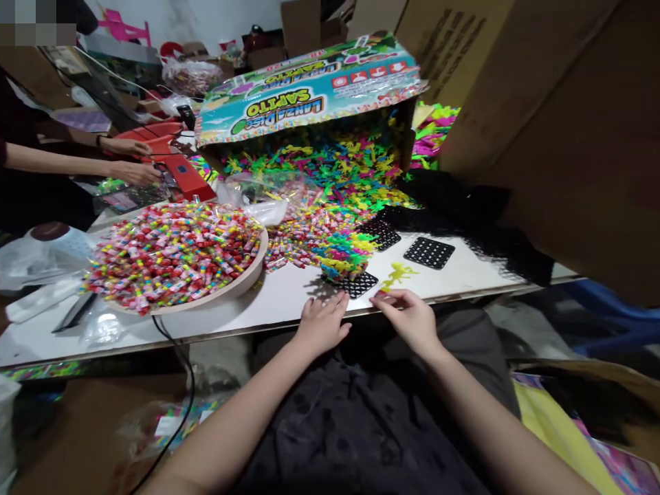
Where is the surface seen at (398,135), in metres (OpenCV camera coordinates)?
(0.172, -0.389, 0.600)

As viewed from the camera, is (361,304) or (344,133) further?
(344,133)

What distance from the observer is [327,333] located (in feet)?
1.184

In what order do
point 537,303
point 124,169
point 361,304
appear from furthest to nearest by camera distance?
point 537,303
point 124,169
point 361,304

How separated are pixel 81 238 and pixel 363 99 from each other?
28.52 inches

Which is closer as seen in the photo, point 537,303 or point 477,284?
point 477,284

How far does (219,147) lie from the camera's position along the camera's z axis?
55.7cm

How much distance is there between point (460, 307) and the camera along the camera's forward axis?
1.794 feet

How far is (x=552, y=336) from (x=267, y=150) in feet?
4.699

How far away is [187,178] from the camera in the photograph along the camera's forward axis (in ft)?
2.278

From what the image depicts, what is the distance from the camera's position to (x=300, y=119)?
0.440 metres

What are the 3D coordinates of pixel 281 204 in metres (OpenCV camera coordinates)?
(-0.120, -0.139, 0.518)

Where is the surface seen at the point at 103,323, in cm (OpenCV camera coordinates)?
(-44.8, 20.1, 35.8)

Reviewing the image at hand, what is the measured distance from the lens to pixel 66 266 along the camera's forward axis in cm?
44.5

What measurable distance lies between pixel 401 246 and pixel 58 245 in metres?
0.770

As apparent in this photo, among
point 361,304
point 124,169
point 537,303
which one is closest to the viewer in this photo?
point 361,304

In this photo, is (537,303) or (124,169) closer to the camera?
(124,169)

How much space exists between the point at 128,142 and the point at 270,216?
0.709 meters

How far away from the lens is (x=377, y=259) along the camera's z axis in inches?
20.36

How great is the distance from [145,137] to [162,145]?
0.737ft

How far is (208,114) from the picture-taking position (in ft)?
1.556

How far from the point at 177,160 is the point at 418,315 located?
3.526 ft

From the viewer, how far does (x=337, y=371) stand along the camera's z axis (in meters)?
0.451
